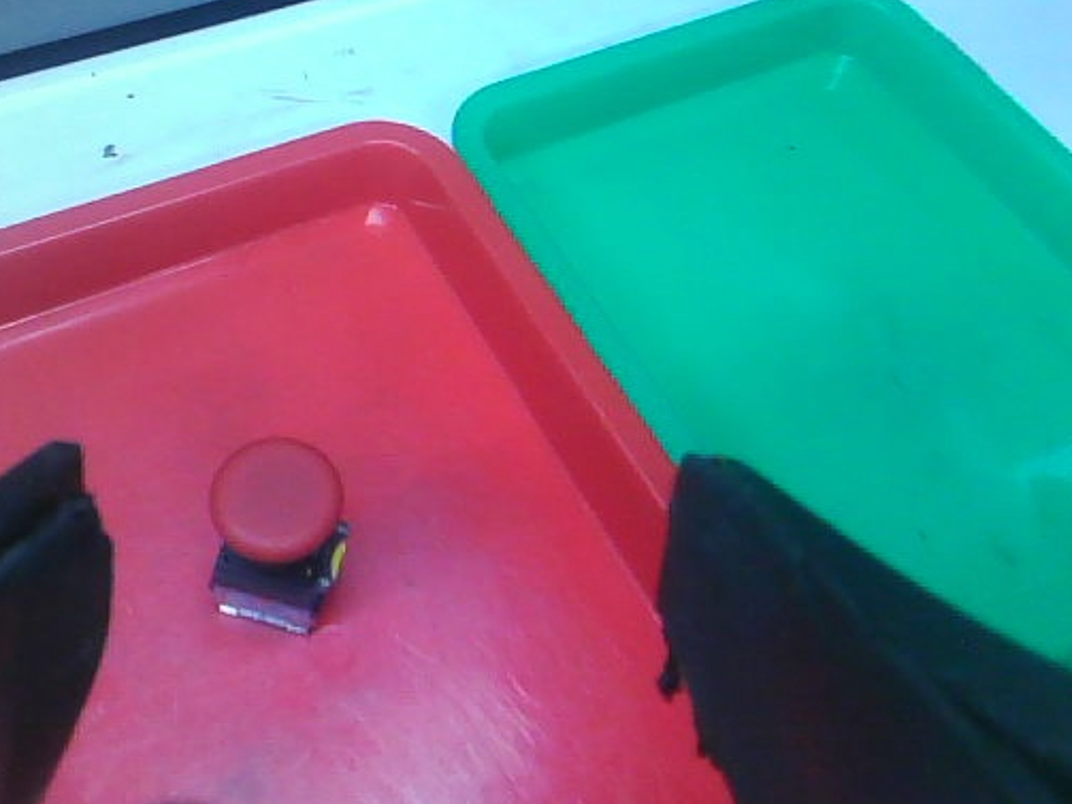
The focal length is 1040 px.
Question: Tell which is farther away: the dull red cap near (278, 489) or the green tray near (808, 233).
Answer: I'd go with the green tray.

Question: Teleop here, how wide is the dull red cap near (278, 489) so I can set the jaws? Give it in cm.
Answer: The dull red cap near (278, 489): about 3.7 cm.

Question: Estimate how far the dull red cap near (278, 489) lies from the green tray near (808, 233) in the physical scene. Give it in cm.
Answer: I get 29.4 cm.

